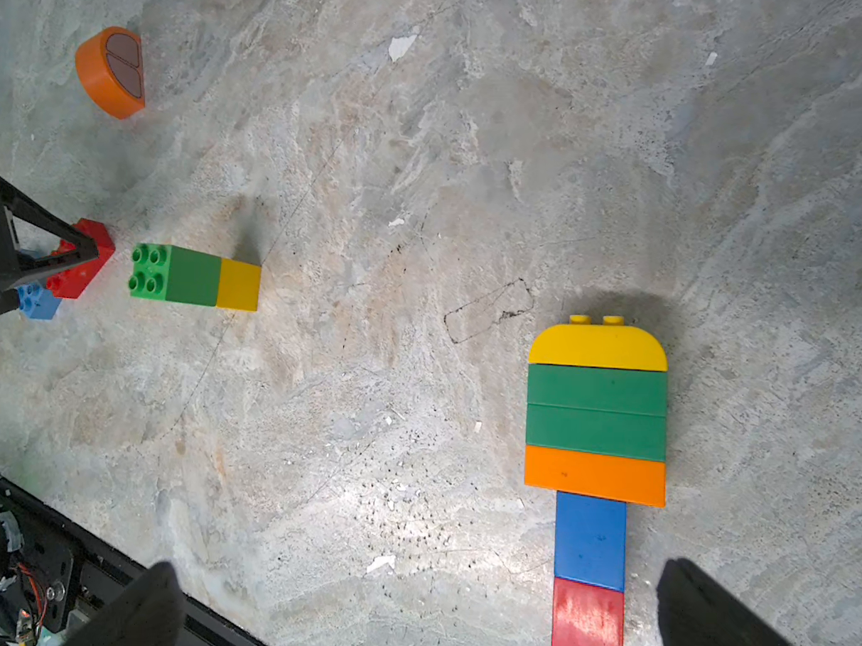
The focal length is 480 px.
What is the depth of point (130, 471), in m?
0.394
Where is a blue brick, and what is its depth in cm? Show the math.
Pixel: (590, 519)
Endpoints: (555, 540), (624, 543)
Size in pixels = √((624 - 555)² + (543 - 540)²) = 69 px
Real size ≈ 3.1 cm
Depth = focal length · real size / size in pixels = 480 · 3.1 / 69 = 21.6 cm
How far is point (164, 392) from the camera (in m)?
0.386
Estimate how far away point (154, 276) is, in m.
0.289
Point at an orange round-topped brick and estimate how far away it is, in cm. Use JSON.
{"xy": [111, 52], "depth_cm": 40.1}
